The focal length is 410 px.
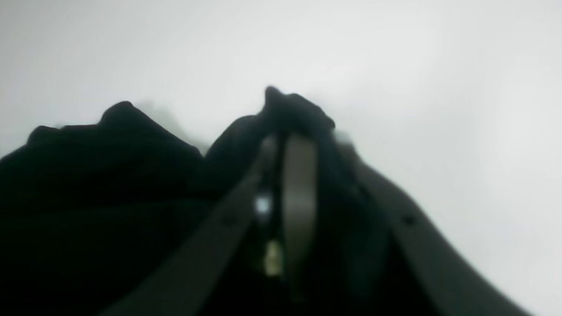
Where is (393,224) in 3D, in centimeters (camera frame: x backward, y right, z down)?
(-8.1, 2.3, 1.4)

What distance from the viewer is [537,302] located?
0.254 m

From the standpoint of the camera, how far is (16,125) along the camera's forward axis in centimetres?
44.9

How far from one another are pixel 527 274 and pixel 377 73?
216 mm

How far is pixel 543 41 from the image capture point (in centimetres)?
35.7

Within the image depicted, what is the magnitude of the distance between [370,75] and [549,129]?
161mm

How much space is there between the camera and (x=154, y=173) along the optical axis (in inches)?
13.09

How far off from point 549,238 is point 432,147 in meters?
0.111

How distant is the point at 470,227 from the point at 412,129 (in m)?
0.098

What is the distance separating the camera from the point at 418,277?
0.216 ft

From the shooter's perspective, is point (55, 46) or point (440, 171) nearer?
point (440, 171)

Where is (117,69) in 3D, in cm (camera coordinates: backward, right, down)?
(-46.1, -17.4, -9.4)

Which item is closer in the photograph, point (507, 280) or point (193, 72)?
point (507, 280)

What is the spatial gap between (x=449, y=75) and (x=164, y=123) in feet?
0.897

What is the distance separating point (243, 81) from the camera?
1.357 ft

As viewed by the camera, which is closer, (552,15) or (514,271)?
(514,271)

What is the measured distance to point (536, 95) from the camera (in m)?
0.332

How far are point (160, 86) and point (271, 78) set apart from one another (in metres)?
0.117

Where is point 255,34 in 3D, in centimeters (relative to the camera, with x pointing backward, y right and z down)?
(-44.4, -2.6, -13.1)

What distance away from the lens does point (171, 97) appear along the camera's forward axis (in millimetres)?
424

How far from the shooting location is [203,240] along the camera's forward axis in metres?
0.081
